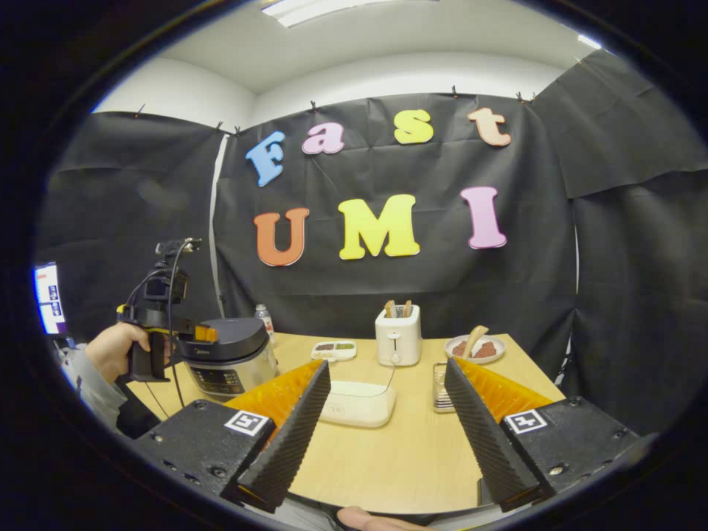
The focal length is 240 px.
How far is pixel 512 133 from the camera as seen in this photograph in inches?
33.27

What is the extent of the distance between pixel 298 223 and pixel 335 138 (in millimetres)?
555

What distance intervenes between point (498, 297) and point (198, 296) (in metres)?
1.387

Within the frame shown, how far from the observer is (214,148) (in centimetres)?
100.1

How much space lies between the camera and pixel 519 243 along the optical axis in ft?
2.713

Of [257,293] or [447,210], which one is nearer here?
[447,210]

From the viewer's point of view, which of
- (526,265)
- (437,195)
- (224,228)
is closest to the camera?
(526,265)

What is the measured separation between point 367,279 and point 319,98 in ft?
4.243

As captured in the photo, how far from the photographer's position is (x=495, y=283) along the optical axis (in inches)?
33.75

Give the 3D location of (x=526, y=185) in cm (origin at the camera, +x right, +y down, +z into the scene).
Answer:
(78.6, -43.5, 81.9)

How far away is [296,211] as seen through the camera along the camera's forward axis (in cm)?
111.7

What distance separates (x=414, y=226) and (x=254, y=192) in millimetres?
873

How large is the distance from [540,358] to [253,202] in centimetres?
171.3

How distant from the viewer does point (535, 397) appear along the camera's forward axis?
6.9cm

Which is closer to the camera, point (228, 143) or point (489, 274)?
point (489, 274)

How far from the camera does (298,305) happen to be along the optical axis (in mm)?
1093

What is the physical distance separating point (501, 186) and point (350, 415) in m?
1.119

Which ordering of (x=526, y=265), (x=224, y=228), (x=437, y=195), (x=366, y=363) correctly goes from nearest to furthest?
(x=366, y=363), (x=526, y=265), (x=437, y=195), (x=224, y=228)

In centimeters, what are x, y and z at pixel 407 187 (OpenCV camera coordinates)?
(24.2, -41.5, 102.8)

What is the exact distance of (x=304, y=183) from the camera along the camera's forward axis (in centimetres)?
112.2

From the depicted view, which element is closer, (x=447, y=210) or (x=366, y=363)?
(x=366, y=363)

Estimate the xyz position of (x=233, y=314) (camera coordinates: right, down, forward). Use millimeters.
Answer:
(-664, 294, 1142)

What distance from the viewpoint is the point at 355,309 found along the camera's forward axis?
103.2 centimetres
